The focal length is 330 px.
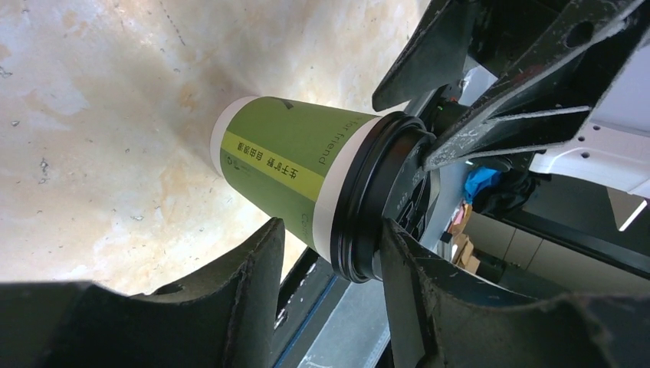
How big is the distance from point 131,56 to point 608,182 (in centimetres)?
46.2

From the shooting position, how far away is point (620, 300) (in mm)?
32

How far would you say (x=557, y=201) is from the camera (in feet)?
12.98

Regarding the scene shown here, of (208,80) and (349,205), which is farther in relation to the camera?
(208,80)

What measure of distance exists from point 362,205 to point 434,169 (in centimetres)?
5.7

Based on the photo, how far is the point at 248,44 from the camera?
0.659ft

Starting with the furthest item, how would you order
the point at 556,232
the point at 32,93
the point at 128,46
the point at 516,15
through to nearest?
the point at 556,232 → the point at 516,15 → the point at 128,46 → the point at 32,93

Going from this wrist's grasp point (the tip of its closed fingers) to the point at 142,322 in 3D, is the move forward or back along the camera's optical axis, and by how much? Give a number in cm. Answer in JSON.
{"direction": "back", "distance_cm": 10.5}

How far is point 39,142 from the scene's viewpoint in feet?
0.45

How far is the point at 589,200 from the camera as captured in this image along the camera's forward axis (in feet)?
12.46

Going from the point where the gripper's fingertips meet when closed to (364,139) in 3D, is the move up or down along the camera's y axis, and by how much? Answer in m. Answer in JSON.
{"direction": "up", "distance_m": 0.039}

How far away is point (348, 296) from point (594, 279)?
4667 millimetres

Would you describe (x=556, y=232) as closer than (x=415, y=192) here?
No

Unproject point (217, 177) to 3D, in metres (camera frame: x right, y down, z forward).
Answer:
(-0.075, -0.004, 0.218)

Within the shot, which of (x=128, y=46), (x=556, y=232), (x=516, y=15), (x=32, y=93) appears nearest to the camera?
(x=32, y=93)

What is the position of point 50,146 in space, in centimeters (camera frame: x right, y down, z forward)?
(-11.9, -1.6, 13.9)

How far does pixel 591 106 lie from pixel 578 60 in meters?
0.02

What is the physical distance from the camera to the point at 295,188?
0.500 feet

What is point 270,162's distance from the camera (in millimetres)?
163

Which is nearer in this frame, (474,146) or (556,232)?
(474,146)

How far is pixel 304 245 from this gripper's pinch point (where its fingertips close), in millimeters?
202

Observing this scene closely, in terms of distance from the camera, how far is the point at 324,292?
1.367 ft

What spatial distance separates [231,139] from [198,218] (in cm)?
6.6

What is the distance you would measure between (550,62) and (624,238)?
190.49 inches

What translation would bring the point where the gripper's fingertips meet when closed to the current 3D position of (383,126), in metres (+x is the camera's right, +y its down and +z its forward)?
(0.024, -0.045, 0.000)

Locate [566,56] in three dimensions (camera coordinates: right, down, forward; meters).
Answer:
(0.091, -0.049, 0.127)

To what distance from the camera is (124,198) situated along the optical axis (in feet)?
0.57
